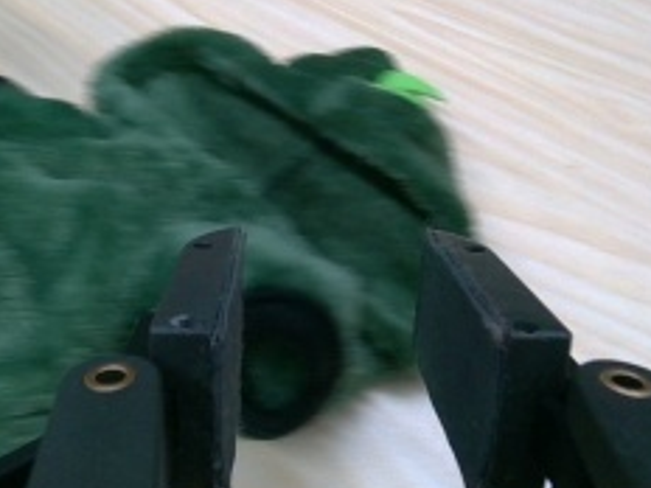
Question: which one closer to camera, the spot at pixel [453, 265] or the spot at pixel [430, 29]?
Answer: It looks like the spot at pixel [453, 265] is nearer.

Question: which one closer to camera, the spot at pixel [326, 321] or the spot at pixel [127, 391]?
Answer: It looks like the spot at pixel [127, 391] is nearer.

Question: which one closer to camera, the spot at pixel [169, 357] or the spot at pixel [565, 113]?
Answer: It looks like the spot at pixel [169, 357] is nearer.

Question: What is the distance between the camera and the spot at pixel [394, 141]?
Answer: Roughly 19 centimetres.

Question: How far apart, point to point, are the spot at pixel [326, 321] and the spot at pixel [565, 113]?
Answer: My estimate is 15 centimetres.

